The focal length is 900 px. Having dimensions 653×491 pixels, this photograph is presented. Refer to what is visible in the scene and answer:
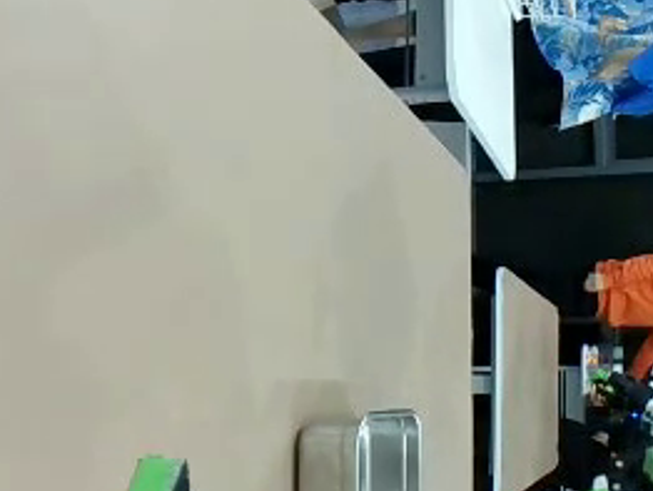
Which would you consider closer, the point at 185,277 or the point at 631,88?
the point at 185,277

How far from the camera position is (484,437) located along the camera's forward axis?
2.215m

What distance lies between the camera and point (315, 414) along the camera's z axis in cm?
74.5

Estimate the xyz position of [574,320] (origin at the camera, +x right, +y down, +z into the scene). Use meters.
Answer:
(1.004, 0.307, 3.583)

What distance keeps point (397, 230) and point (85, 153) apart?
1.856 ft

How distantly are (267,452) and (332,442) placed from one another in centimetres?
5.6

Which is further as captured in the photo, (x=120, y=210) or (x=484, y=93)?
(x=484, y=93)

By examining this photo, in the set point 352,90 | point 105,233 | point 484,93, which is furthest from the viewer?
point 484,93

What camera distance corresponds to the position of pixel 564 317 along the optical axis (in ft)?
11.816

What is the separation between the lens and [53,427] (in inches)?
16.68

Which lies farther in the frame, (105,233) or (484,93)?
(484,93)

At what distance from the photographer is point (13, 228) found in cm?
40.3

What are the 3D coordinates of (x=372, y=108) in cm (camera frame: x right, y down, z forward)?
(4.7, -14.2, 93.3)

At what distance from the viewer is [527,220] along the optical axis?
373.1 cm

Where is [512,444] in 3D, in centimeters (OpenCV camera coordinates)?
(49.1, 53.5, 234.9)

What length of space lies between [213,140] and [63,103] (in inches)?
6.49

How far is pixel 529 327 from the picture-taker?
2.714 metres

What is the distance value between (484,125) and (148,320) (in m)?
1.145

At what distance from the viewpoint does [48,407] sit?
42.2 cm

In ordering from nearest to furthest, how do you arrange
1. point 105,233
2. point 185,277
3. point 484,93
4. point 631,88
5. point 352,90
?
point 105,233 < point 185,277 < point 352,90 < point 484,93 < point 631,88

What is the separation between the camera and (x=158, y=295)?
525 mm

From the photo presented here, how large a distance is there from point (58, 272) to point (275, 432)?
280mm

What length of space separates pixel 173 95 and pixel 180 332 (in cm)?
14.4
